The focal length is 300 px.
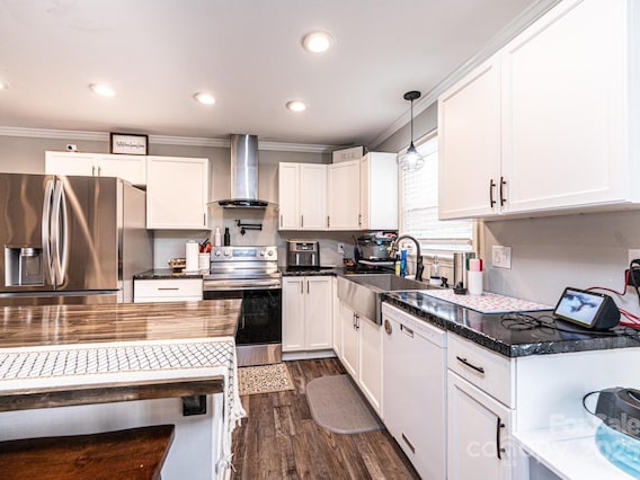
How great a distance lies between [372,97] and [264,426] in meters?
2.60

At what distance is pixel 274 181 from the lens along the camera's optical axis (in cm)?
360

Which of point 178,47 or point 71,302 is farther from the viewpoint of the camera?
point 71,302

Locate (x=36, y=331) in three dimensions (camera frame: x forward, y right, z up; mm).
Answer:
(1061, -1068, -345)

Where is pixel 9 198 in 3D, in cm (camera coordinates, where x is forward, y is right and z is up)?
(226, -250, 33)

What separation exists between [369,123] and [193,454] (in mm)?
2922

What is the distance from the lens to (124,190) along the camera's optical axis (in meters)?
2.54

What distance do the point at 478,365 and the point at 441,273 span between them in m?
1.33

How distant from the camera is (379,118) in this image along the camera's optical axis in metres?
2.90

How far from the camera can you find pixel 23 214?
2281 millimetres

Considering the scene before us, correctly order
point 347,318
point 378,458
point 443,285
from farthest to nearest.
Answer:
1. point 347,318
2. point 443,285
3. point 378,458

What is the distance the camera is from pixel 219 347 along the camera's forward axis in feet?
3.04

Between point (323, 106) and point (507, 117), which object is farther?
point (323, 106)

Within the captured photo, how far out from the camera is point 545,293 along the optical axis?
1525 mm

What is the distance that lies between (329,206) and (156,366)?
2778mm

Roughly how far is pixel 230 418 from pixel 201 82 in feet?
7.24

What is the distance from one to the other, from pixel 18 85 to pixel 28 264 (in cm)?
139

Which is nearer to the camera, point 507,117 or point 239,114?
point 507,117

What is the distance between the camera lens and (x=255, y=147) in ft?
10.7

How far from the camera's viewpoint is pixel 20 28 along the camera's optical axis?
60.8 inches

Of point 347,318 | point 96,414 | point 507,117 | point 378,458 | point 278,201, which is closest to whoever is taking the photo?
point 96,414

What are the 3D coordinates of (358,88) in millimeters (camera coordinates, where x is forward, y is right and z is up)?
(2303, 292, 1169)

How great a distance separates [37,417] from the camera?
88cm
